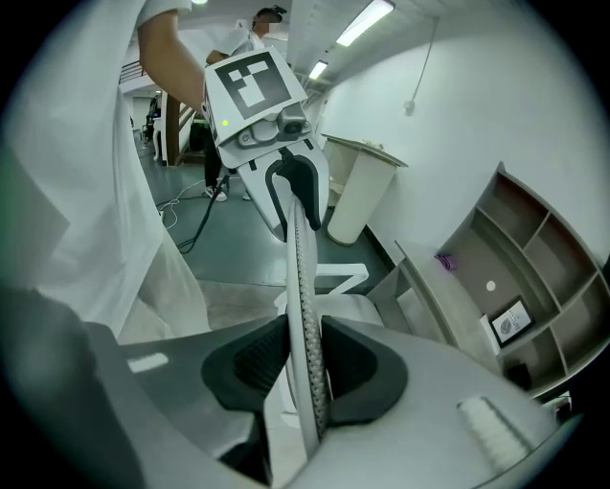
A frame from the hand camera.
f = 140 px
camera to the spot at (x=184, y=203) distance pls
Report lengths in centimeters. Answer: Approximately 104.3 cm.
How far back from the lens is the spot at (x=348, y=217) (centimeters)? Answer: Approximately 109.5 cm.
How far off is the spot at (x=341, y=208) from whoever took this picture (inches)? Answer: Approximately 43.9 in.
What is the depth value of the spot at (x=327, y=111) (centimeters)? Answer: Approximately 291.7 cm.
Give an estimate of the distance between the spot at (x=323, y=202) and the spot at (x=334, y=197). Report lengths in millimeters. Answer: Approximately 1568 mm.
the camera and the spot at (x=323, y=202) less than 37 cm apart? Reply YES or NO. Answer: YES.
